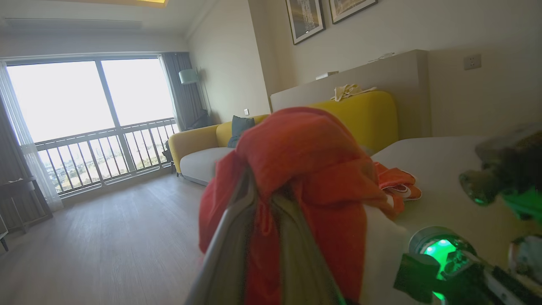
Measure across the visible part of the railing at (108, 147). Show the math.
Real span ≈ 72.8 cm
Opposite edges: (105, 129), (115, 178)
Apparent span = √((115 - 105)² + (178 - 129)²) = 50 px
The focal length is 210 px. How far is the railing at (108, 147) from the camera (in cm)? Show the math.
Distance from the camera = focal length · real span / apparent span = 210 · 72.8 / 50 = 305.8 cm
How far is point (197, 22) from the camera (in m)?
2.934
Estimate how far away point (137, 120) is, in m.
3.149
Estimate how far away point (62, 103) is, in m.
2.618
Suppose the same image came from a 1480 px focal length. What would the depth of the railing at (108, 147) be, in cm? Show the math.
Distance from the camera = focal length · real span / apparent span = 1480 · 72.8 / 50 = 2154.9 cm
